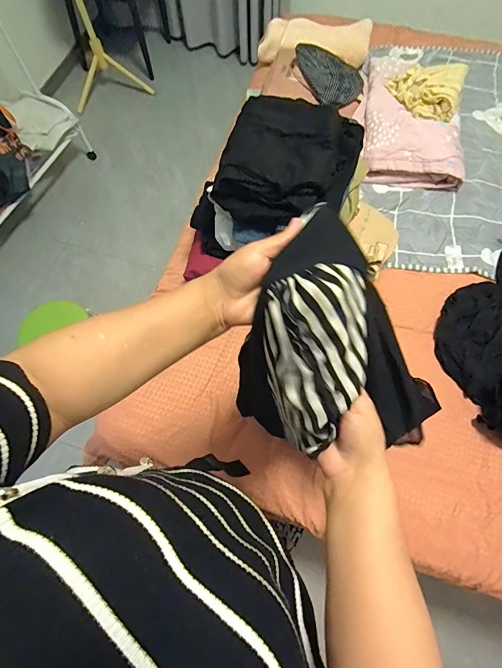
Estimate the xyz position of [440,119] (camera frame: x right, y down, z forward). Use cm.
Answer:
(57.4, -65.0, 107.1)

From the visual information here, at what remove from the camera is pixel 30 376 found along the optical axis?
30.7 centimetres

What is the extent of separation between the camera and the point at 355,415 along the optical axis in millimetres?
329

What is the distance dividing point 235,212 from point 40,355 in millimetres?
549

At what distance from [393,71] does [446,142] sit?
31.4 cm

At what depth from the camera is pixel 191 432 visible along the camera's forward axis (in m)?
0.823

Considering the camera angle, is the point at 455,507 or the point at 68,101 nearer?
the point at 455,507

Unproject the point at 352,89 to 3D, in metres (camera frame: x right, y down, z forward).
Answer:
(0.312, -0.751, 1.086)

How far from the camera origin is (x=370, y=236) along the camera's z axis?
0.938 m

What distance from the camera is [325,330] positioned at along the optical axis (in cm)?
31.4

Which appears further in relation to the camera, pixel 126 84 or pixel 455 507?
pixel 126 84

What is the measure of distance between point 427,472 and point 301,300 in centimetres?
68.6

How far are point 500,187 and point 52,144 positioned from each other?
178.5 centimetres

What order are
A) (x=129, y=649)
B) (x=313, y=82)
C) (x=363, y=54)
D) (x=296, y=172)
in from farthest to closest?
(x=363, y=54) > (x=313, y=82) > (x=296, y=172) > (x=129, y=649)

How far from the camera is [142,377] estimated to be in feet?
1.154

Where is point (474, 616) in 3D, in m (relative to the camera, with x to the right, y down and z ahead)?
(0.708, 0.897, 1.123)

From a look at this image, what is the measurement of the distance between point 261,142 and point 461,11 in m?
1.889

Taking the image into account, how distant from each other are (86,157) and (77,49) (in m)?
0.665

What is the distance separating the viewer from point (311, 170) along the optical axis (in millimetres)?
709

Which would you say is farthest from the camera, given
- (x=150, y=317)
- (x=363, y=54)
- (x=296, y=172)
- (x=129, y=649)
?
(x=363, y=54)

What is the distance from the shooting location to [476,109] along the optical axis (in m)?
1.253

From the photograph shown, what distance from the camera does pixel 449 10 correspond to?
1.773 meters

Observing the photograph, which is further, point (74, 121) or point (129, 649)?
point (74, 121)
